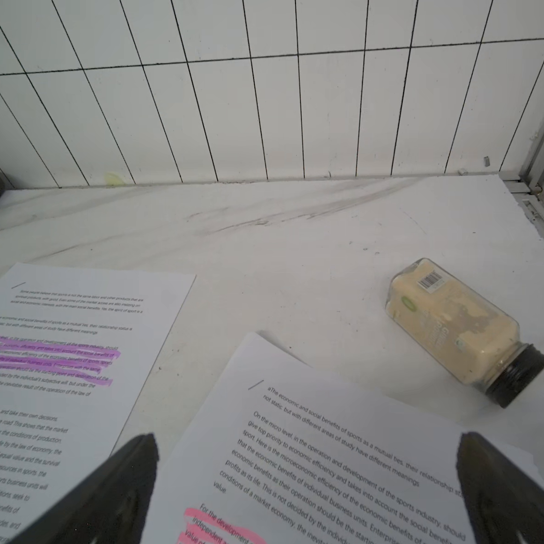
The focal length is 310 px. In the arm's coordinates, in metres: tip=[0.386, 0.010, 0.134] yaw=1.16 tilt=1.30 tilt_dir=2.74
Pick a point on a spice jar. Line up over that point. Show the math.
Spice jar: at (466, 330)
Spot straight below the gripper: (311, 537)
Offset right in the picture ≈ 0.105 m
Offset up in the picture ≈ 0.095 m
Picture right, in the arm's axes = (cos(yaw), sin(yaw)) = (cos(1.16), sin(1.16)) = (0.399, 0.917)
Picture up, in the arm's axes = (-sin(yaw), cos(yaw)) = (-0.917, 0.399)
Move = offset right · picture right + offset up · picture up = 0.105 · (0.399, 0.917) + 0.095 · (-0.917, 0.399) = (-0.045, 0.134) m
Target = tip + move = (0.386, 0.010) + (-0.045, 0.134) = (0.341, 0.144) m
Length of the move = √((-0.045)² + 0.134²) = 0.141 m
Lined up before the move (within 0.02 m)? 0.141 ≥ 0.02, so no
